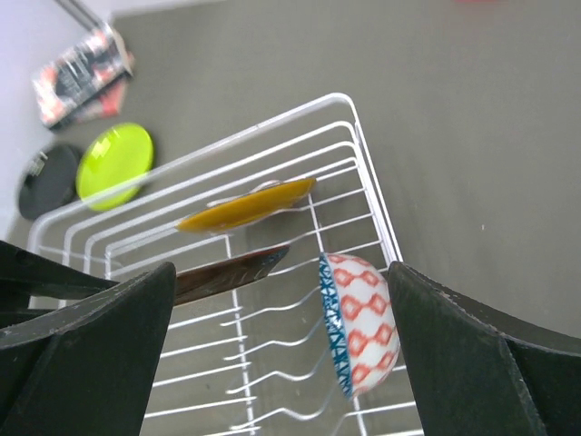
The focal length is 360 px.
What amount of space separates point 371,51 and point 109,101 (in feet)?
1.566

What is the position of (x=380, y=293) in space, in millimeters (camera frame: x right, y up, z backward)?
(66, -53, -258)

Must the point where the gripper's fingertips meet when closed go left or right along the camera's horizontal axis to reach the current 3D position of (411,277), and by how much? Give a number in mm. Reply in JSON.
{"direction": "right", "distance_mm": 46}

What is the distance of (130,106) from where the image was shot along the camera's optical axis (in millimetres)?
629

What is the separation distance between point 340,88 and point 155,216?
1.036 ft

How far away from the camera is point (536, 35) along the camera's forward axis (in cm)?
39.7

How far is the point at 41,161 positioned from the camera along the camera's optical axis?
646 mm

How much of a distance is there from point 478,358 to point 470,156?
34.9 cm

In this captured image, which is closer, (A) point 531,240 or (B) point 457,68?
(A) point 531,240

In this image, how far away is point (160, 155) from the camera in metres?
0.557

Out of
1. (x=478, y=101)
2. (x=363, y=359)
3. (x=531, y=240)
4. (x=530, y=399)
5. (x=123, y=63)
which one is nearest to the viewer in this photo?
(x=530, y=399)

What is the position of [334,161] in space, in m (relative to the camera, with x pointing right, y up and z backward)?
(0.054, 0.073, -0.438)

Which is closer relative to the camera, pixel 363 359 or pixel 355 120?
pixel 363 359

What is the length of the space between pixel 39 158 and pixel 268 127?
460 mm

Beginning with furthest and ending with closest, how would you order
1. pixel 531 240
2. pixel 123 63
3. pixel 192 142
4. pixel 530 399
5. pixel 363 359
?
pixel 123 63 → pixel 192 142 → pixel 531 240 → pixel 363 359 → pixel 530 399

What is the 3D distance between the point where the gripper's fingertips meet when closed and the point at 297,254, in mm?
266

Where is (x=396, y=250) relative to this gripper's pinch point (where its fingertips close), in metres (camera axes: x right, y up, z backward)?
(0.115, -0.010, -0.223)

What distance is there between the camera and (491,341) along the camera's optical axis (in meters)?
0.075

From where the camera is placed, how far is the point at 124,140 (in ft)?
1.921

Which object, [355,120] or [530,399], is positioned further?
[355,120]

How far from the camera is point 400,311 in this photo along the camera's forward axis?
0.133m

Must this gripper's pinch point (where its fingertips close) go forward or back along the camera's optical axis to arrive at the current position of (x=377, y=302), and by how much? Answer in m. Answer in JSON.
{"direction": "forward", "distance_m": 0.105}

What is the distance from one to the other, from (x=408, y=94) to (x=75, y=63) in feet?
2.081

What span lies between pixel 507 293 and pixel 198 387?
33.7cm

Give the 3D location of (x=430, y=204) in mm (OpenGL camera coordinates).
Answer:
(149, 17, -377)

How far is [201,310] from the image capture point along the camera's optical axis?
0.435 m

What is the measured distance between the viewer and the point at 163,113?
589mm
